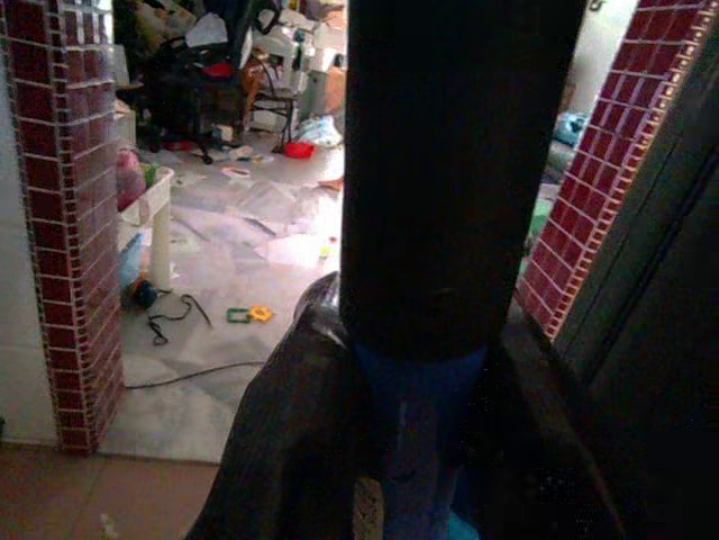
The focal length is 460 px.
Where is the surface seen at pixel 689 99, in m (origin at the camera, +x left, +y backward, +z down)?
(-0.490, -0.691, -0.245)

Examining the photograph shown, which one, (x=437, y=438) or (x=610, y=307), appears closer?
(x=437, y=438)

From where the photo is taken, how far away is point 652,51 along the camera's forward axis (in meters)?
0.746

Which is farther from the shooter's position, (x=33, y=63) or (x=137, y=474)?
(x=137, y=474)

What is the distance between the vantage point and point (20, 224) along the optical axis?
2.279 feet

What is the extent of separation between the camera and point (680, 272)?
2.623 feet

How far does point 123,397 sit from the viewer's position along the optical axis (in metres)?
1.052

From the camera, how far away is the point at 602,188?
814mm

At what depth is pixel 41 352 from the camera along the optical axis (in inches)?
31.79

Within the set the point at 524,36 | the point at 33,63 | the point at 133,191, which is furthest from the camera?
the point at 133,191

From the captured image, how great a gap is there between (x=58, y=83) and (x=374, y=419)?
719 millimetres

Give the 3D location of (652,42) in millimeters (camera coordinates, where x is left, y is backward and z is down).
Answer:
(-472, -749, -359)

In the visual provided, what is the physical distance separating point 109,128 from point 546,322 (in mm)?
885

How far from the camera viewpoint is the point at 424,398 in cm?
6.5

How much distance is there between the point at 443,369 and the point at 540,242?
38.89 inches

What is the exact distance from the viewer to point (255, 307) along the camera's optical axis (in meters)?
1.461

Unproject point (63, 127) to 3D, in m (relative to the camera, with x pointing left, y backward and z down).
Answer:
(0.409, -0.629, -0.186)

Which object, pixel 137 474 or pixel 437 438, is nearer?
pixel 437 438

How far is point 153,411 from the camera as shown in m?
1.038

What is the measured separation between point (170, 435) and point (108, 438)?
12.0 centimetres

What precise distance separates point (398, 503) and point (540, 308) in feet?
3.086

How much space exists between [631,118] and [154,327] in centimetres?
122.8

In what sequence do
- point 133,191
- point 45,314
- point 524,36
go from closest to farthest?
point 524,36
point 45,314
point 133,191
